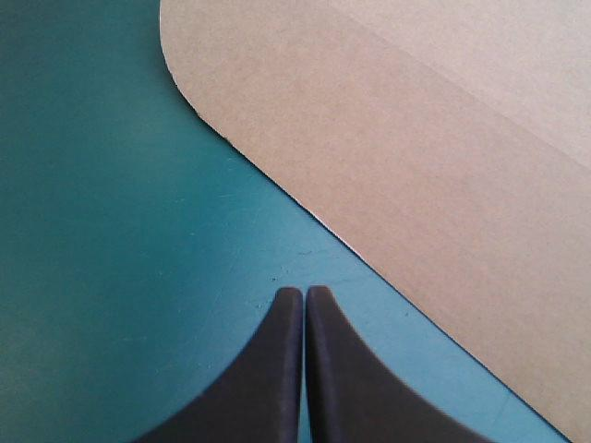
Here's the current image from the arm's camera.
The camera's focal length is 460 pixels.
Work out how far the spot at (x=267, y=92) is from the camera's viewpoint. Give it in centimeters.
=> 28.1
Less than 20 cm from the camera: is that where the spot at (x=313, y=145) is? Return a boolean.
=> false
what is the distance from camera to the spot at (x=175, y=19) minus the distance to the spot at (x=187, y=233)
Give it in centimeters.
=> 6.9
